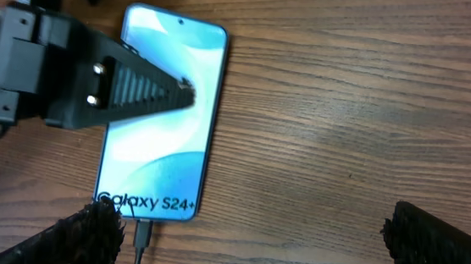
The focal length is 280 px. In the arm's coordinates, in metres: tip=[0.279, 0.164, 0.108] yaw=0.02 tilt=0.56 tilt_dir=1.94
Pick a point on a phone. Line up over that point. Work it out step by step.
Phone: at (156, 145)
Spot straight below the gripper: (293, 173)
Error right in the picture: about -0.102 m
Error up in the picture: about 0.021 m
Picture right, in the arm's axes = (cos(yaw), sin(yaw)) = (cos(0.02), sin(0.02)) = (1.000, 0.020)
Picture up, in the arm's axes = (-sin(yaw), cos(yaw)) = (-0.020, 1.000)
Move = error right * picture right + error up * picture up = -0.102 * (1.000, 0.020) + 0.021 * (-0.020, 1.000) = (-0.102, 0.019) m
Goal = tip + move = (0.279, 0.164) + (-0.102, 0.019) = (0.177, 0.183) m
Length of the move = sqrt((-0.102)^2 + 0.019^2) = 0.104 m
Lined up before moving (within 0.02 m)? 0.104 >= 0.02, so no
